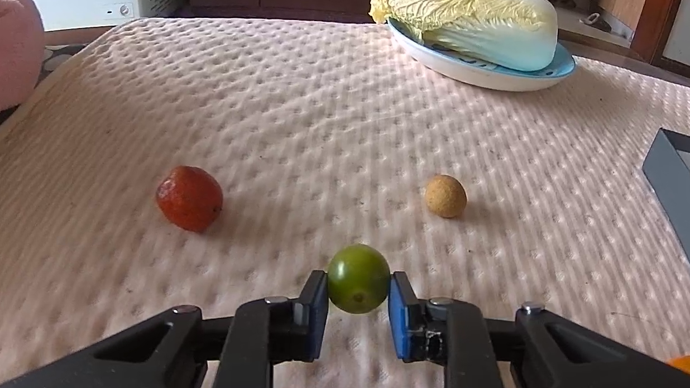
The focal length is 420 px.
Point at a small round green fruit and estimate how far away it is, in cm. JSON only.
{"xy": [359, 285], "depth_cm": 14.2}
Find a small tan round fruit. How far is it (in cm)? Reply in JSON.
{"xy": [445, 196], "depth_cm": 22.4}
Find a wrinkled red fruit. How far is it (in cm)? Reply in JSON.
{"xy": [188, 199], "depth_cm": 19.3}
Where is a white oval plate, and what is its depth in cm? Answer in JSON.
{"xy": [478, 76], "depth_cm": 34.1}
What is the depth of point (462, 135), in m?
0.30
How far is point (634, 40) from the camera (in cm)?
222.3
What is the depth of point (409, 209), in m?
0.24
